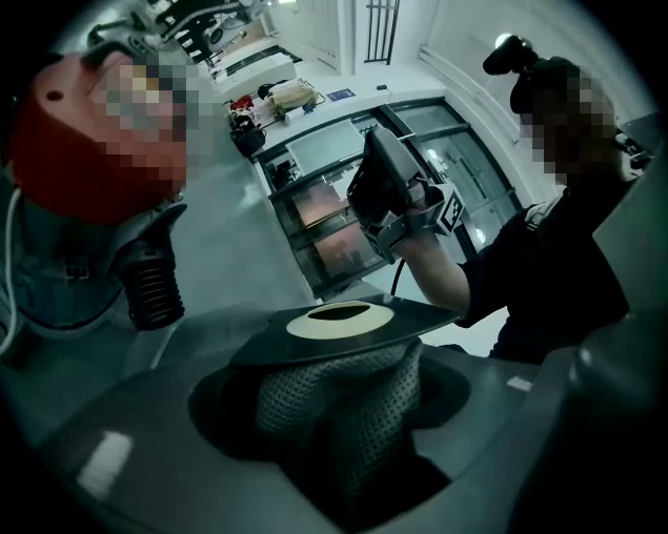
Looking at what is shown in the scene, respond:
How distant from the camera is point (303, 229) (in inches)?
85.17

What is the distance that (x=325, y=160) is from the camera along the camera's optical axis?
220.4 cm

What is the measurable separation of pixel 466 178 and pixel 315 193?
2762 millimetres

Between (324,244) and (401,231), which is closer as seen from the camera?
(401,231)

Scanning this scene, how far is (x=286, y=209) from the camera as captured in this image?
2.195m

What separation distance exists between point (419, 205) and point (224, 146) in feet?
6.567

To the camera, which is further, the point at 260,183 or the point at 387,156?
the point at 260,183

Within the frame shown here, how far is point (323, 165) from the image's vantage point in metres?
2.204

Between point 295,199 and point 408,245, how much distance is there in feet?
7.537

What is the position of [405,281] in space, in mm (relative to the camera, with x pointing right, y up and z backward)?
(983, -197, -2083)

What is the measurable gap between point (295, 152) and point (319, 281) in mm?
2118

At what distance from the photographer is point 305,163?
222.2 cm

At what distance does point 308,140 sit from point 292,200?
1160mm

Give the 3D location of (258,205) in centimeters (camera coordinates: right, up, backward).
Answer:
(-82.6, 67.3, -157.4)

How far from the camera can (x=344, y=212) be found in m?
2.130

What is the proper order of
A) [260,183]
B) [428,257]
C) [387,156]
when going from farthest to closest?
[260,183] → [428,257] → [387,156]

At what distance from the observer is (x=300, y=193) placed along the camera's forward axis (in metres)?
2.190

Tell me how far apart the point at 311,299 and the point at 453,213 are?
183.2 cm

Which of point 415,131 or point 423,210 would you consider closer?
point 423,210

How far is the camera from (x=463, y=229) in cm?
198.4

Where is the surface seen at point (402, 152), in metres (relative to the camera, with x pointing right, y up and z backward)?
(0.081, 0.135, -0.156)

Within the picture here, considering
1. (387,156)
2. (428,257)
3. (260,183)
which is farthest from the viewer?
(260,183)

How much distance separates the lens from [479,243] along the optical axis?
193.1 cm
